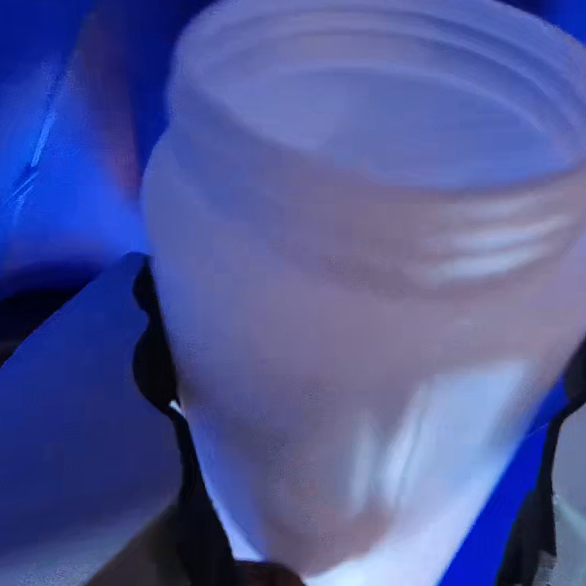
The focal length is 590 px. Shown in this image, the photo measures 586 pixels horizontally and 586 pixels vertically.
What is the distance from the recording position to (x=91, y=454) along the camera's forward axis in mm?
81

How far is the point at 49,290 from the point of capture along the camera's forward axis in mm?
168

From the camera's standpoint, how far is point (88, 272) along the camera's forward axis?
16.5 centimetres

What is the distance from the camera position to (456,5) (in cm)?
8.9

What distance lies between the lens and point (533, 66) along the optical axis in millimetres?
82

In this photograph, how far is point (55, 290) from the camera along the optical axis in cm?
16.8

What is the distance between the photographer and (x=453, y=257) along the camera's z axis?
0.232 ft
